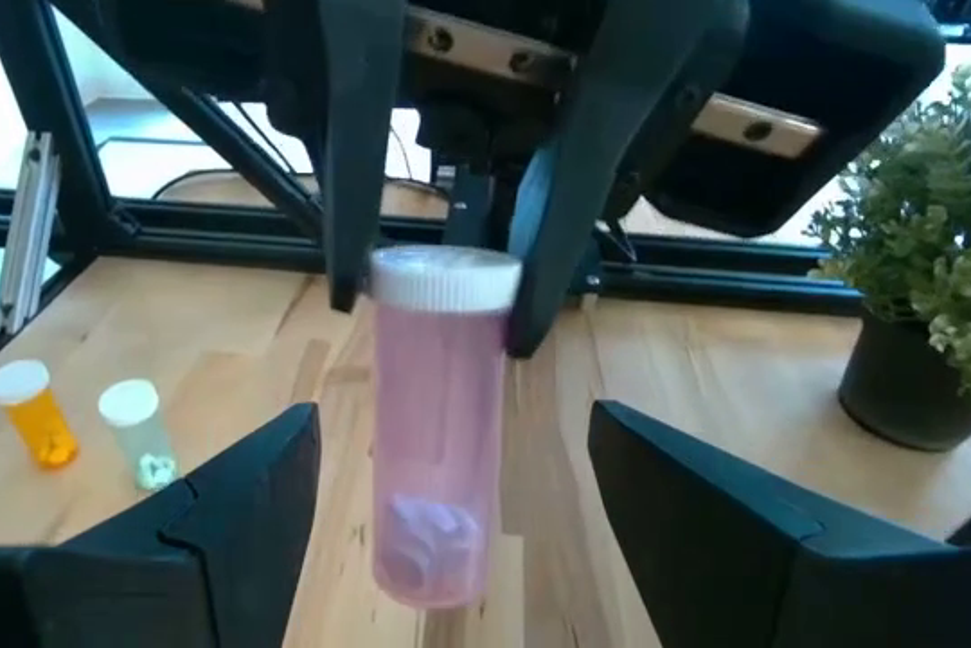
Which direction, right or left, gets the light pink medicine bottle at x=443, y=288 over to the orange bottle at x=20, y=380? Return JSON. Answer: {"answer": "left"}
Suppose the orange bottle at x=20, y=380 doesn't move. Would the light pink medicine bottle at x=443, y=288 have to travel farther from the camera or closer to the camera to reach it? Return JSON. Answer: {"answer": "farther"}
